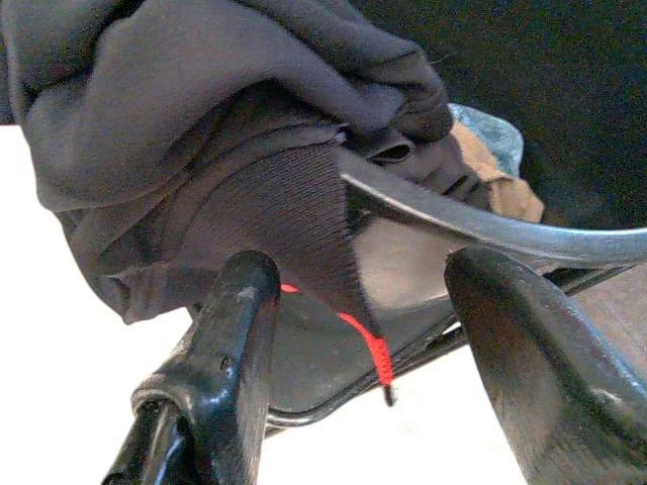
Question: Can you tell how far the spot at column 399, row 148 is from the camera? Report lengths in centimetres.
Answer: The camera is 14.2 cm from the spot at column 399, row 148.

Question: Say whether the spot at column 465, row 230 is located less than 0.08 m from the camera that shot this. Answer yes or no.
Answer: no

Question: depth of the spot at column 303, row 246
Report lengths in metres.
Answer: Close to 0.113 m.

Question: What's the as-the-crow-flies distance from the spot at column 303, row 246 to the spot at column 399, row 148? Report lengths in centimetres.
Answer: ~5.5 cm

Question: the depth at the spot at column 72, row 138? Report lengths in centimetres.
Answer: That's 11.4 cm.

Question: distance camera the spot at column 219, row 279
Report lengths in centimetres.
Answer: 8.2 cm from the camera.

